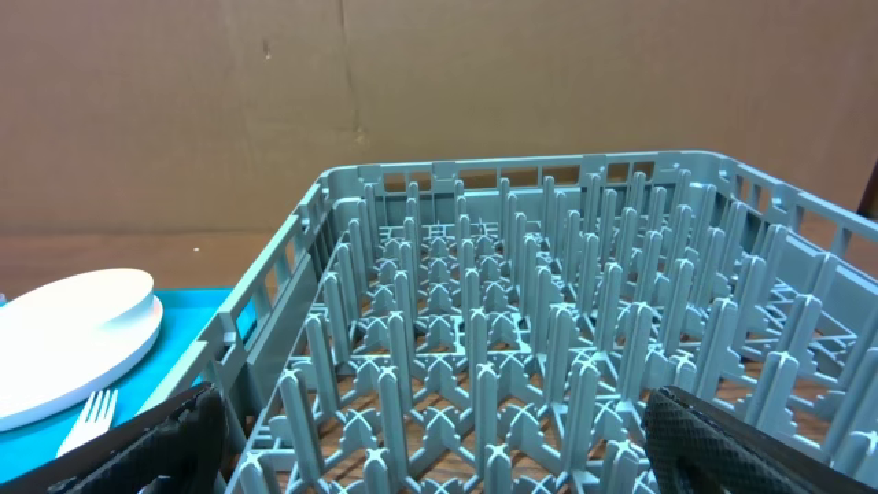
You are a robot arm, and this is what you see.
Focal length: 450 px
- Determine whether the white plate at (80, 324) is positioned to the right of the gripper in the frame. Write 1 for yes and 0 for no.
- 0
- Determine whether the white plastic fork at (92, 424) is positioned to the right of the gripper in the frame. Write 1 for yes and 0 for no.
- 0
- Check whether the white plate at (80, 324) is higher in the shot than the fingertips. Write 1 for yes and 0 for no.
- 1.
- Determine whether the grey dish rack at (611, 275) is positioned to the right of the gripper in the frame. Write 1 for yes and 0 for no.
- 1
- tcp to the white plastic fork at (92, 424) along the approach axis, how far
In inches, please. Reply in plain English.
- Counting only the direction the gripper points, the white plastic fork at (92, 424) is ahead of the jaw tips by 6 in.
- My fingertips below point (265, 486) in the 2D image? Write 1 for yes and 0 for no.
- 0.
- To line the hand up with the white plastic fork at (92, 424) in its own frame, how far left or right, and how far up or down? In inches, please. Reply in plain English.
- To line the gripper up with the white plastic fork at (92, 424) in its own frame, it should move 10 in to the left and 7 in down.
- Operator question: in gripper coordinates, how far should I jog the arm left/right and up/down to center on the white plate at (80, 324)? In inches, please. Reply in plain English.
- The alignment correction needed for the white plate at (80, 324) in the gripper's frame is 12 in to the left and 6 in down.
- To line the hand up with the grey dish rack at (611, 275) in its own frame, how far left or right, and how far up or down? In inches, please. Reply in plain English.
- The alignment correction needed for the grey dish rack at (611, 275) in the gripper's frame is 5 in to the right and 3 in down.
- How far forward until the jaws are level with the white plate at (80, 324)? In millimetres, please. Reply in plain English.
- Along where the gripper points, the separation between its tips and the white plate at (80, 324) is 232 mm.
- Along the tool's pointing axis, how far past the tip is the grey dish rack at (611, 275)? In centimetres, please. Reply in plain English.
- Along the tool axis, the grey dish rack at (611, 275) sits beyond the tool tip by 22 cm.
